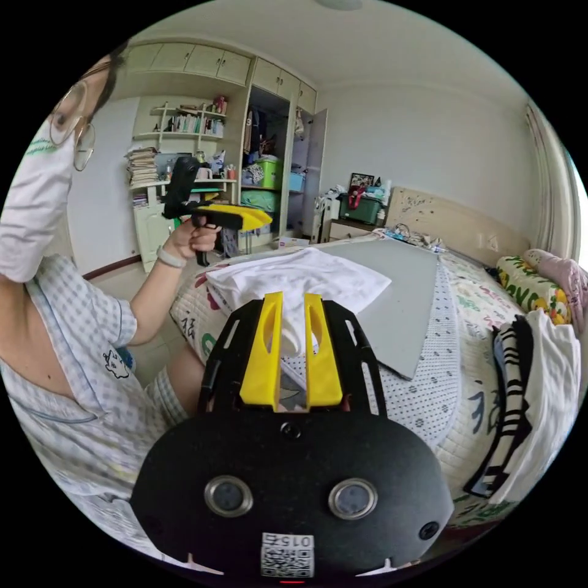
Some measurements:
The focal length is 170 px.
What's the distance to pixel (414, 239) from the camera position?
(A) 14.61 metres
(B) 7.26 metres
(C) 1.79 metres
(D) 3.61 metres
C
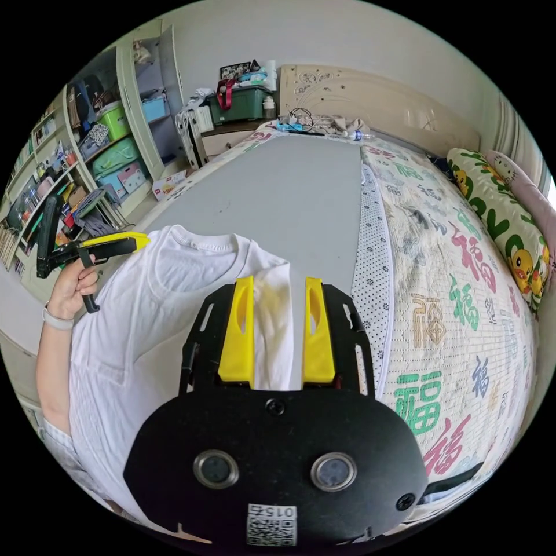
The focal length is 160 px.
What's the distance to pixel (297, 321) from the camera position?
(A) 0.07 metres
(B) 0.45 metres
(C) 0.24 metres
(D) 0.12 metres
C
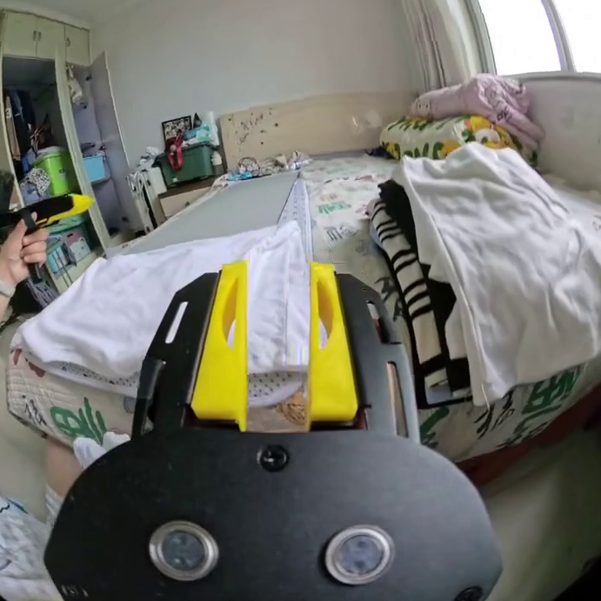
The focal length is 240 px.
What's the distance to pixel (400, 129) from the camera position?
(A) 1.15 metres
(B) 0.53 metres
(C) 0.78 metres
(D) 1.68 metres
D
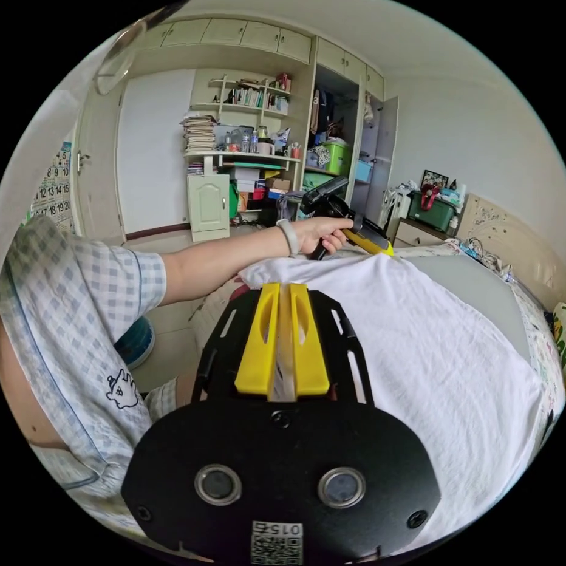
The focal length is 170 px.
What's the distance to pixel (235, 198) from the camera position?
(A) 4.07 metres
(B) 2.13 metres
B
